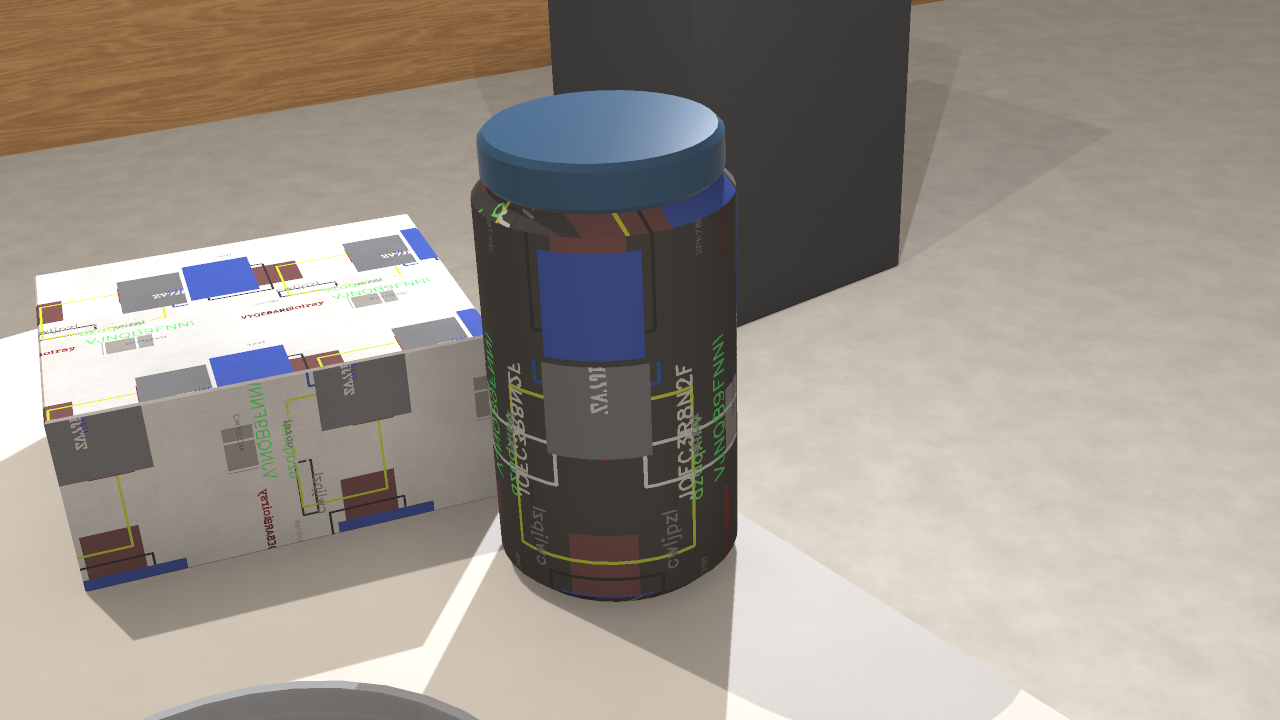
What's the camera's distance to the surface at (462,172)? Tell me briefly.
Around 2815 millimeters.
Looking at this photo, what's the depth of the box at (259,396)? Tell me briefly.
Roughly 484 millimeters from the viewpoint.
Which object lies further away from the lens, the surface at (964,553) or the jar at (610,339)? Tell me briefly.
Looks like the surface at (964,553).
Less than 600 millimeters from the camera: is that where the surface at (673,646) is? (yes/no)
yes
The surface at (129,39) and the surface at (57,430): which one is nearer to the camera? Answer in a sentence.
It looks like the surface at (57,430) is nearer.
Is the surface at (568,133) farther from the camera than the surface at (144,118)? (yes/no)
no
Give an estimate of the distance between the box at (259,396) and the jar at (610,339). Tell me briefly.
Around 131 millimeters, point to point.
